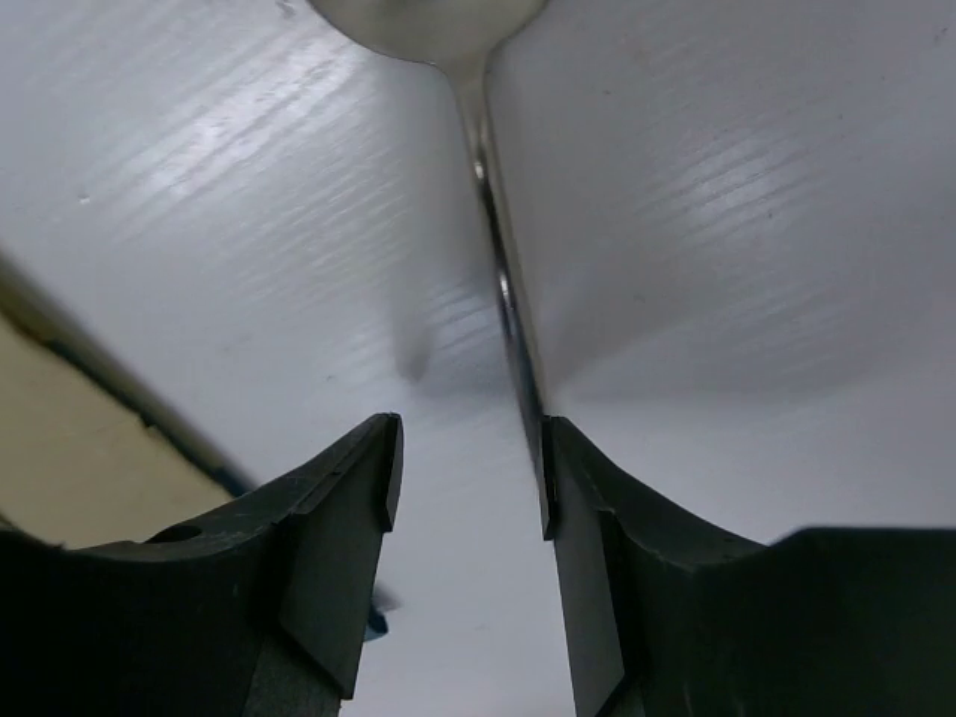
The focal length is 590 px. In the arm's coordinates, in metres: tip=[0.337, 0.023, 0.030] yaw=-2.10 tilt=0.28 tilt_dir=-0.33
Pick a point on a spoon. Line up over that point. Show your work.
Spoon: pixel (505, 299)
Spot straight below the gripper: (473, 391)
Offset right in the image ≈ 0.009 m
Offset up in the image ≈ 0.030 m
Image right, in the arm's axes = (cos(yaw), sin(yaw)) = (cos(-2.10), sin(-2.10)) = (-0.505, -0.863)
Image up, in the arm's axes = (-sin(yaw), cos(yaw)) = (0.863, -0.505)
Move = offset right · image right + offset up · image up = 0.009 · (-0.505, -0.863) + 0.030 · (0.863, -0.505) = (0.021, -0.023) m
New position = tip + move = (0.337, 0.023) + (0.021, -0.023) = (0.358, 0.000) m
Length of the move = √(0.021² + (-0.023)²) = 0.031 m
Already lined up (within 0.02 m)? 0.031 ≥ 0.02, so no
